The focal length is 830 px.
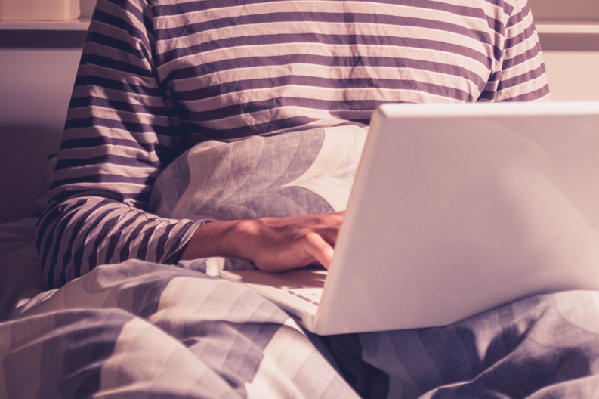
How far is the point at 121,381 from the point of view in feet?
1.88

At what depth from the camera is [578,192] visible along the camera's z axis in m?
0.63

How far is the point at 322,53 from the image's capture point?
1.14m

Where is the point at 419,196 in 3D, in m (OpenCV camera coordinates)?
(0.09, 0.00, 0.59)

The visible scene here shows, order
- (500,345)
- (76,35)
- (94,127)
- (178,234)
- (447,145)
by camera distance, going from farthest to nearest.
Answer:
(76,35) → (94,127) → (178,234) → (500,345) → (447,145)

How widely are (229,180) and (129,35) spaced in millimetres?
265

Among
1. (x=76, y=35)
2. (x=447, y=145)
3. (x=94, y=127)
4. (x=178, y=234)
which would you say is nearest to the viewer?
(x=447, y=145)

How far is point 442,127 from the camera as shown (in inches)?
21.8

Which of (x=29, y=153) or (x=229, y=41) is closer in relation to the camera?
(x=229, y=41)

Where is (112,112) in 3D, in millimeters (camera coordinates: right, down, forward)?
(-235, -110, 1097)

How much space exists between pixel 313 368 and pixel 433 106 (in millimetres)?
224

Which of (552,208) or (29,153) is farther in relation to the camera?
(29,153)

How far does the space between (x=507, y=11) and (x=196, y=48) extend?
1.58 ft

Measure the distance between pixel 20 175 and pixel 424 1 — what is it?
104 cm

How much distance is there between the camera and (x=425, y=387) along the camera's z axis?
27.3 inches

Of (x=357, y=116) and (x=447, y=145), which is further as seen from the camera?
(x=357, y=116)

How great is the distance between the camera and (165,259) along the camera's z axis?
908 mm

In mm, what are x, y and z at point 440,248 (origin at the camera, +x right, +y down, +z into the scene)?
(108, 38, 631)

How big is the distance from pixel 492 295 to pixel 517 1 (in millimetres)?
718

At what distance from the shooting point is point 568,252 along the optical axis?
26.4 inches

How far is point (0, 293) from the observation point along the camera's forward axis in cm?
116

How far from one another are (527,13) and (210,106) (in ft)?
1.75

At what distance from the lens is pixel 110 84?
111 centimetres
